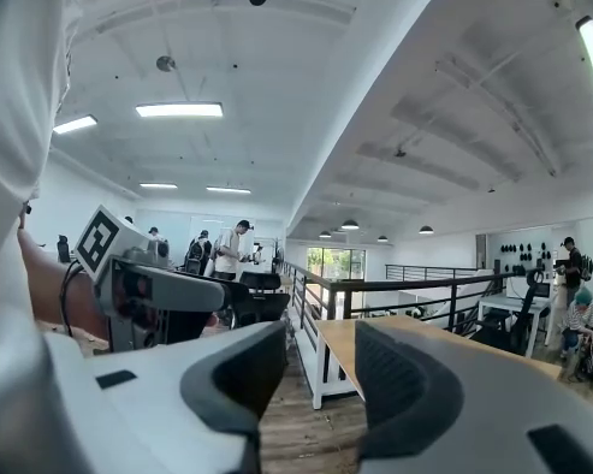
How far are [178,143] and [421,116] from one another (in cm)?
516.8

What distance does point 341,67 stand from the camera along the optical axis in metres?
1.786

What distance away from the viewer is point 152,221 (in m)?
5.463

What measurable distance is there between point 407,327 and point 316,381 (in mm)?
812

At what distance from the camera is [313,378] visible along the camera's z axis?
1416 mm

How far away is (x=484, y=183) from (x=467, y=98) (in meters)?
3.825

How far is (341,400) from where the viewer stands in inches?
47.86

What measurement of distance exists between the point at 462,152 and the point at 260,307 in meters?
4.838

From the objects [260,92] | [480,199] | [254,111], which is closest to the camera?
[260,92]

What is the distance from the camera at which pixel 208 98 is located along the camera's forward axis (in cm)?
246.3

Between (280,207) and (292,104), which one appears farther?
(280,207)

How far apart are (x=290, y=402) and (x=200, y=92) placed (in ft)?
13.491

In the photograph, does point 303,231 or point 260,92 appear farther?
point 303,231

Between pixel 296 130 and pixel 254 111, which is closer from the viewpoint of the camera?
pixel 254 111

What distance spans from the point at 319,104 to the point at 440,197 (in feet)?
18.928

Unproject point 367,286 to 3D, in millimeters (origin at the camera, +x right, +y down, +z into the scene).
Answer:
(608, 438, 1468)

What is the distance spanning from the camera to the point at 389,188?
5123 mm

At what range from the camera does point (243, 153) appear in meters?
4.252

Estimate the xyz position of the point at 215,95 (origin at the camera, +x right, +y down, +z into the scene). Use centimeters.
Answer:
(-136.7, -226.4, 242.0)

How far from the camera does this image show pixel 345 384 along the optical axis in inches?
51.70

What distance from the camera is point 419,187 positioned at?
4956mm

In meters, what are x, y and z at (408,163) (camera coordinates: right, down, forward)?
(2.729, -1.851, 3.786)

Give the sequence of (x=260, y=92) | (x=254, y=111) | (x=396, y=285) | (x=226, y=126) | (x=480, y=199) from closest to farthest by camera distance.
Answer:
(x=396, y=285) → (x=260, y=92) → (x=254, y=111) → (x=226, y=126) → (x=480, y=199)
